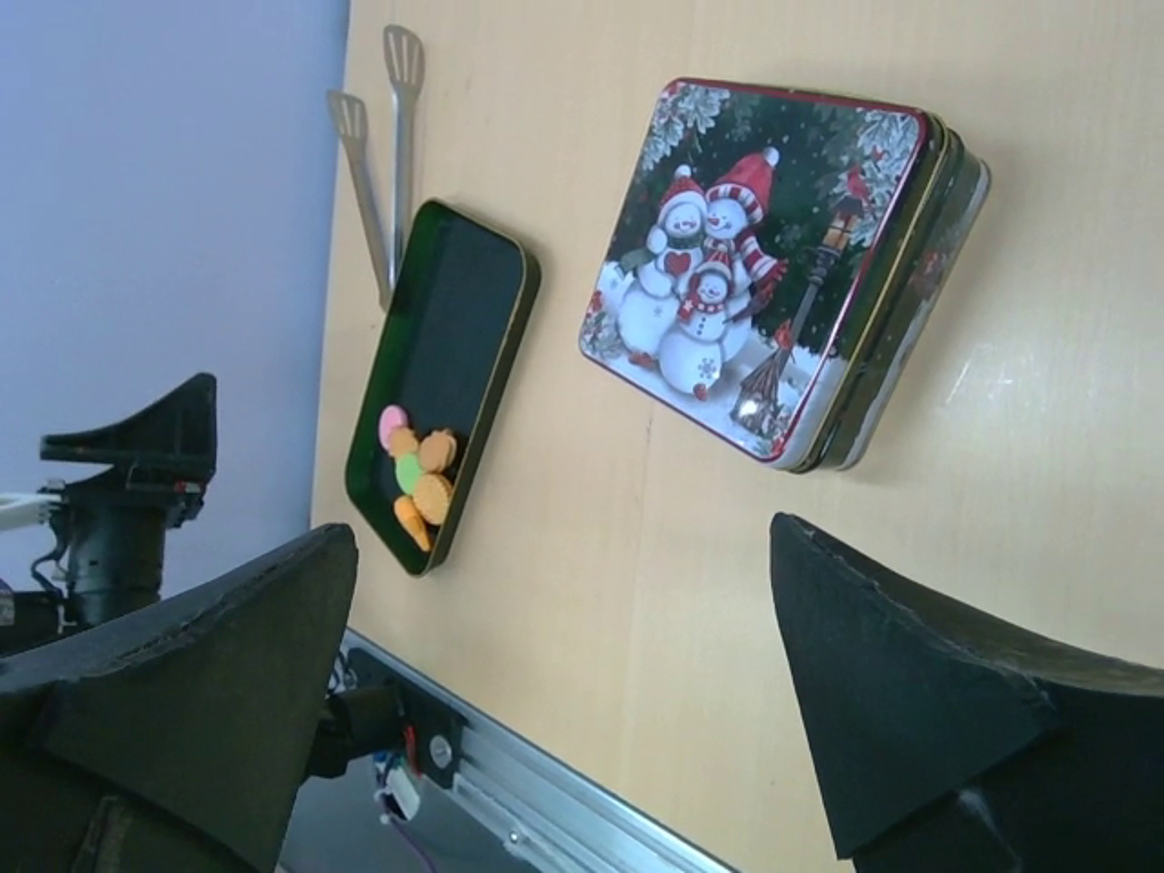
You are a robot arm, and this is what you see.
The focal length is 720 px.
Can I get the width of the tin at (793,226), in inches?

The tin at (793,226) is roughly 6.9 inches across.

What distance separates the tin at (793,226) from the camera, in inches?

The image puts the tin at (793,226) at a depth of 13.2 inches.

